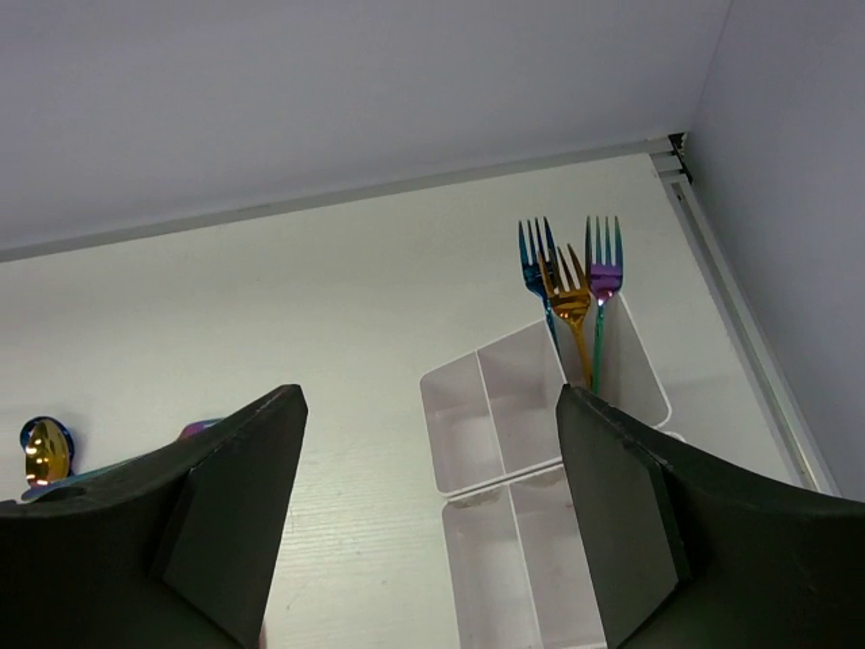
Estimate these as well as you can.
I need the approach-axis distance from the fingertips to the caddy at (500, 406). Give it in centimetres. 15.8 centimetres more.
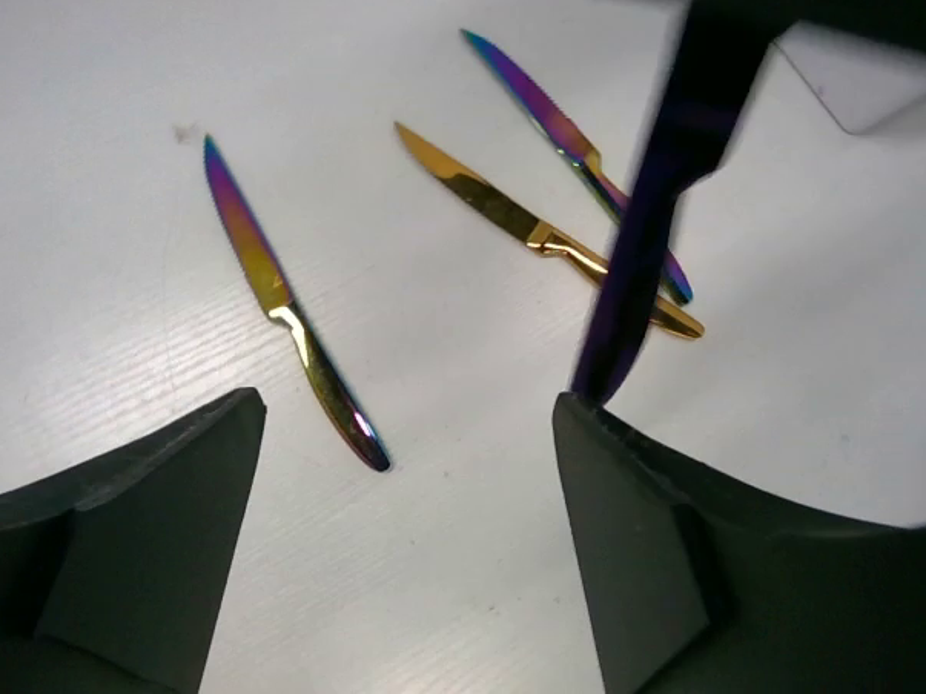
I need the approach-axis distance from the fingertips to the rainbow knife at (286, 307). Give it in centimetres. 14.0 centimetres more.
